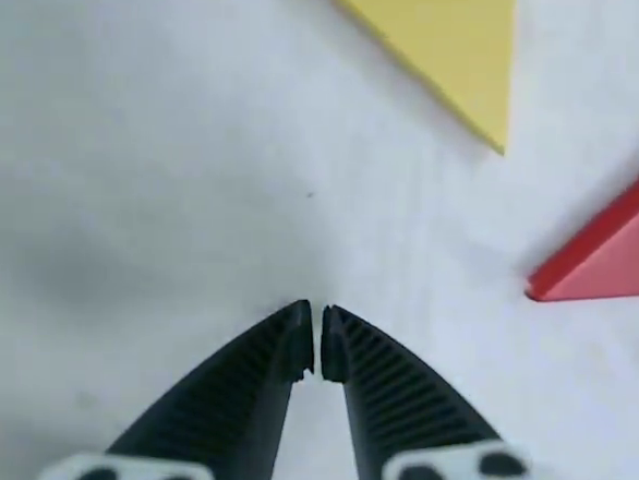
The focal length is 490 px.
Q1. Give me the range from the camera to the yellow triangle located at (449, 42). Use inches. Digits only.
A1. 3.7

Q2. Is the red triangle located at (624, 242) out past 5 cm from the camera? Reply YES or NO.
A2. YES

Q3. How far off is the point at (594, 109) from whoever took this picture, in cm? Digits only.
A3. 10.5

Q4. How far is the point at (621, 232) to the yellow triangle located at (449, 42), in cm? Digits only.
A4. 5.6

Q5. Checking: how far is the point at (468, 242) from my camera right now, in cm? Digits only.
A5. 11.7

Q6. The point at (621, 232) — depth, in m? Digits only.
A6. 0.106

